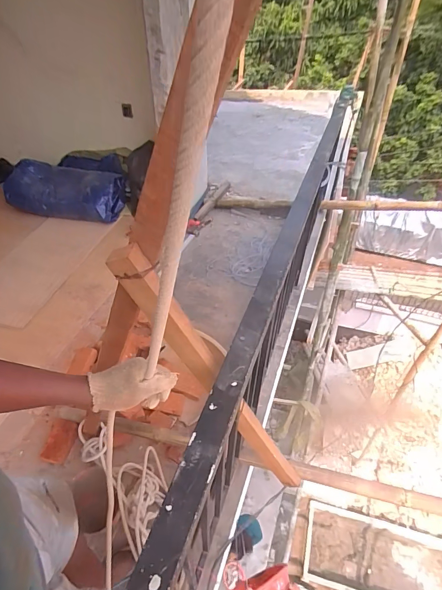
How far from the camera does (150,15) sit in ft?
6.522

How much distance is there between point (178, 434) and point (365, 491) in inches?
27.50

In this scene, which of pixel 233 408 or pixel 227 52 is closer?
pixel 227 52

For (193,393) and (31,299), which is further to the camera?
(31,299)

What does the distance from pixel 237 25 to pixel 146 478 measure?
1.338 meters

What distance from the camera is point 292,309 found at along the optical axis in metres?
2.017

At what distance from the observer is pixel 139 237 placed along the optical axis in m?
0.628

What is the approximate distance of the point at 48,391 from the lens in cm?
46.0

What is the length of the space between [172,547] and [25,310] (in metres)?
2.060

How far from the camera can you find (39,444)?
1448mm

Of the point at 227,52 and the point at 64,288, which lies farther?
the point at 64,288

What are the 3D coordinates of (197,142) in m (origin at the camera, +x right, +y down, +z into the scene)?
(-0.013, -0.072, 0.189)

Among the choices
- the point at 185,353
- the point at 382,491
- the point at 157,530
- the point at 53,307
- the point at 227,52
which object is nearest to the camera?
the point at 227,52

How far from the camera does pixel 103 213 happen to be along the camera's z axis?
2.714 metres

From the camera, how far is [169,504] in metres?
0.504

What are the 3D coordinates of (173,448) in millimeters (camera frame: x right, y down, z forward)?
(-213, 685, 1448)

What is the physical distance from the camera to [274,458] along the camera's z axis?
105.5 centimetres

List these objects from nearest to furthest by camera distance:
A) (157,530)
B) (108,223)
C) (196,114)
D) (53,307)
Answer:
1. (196,114)
2. (157,530)
3. (53,307)
4. (108,223)

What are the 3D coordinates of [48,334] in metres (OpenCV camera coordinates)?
(-1.001, 0.240, 1.948)

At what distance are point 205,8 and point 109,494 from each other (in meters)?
1.406

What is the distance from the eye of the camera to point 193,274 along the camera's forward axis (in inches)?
94.54

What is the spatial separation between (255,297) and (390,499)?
2.826 ft
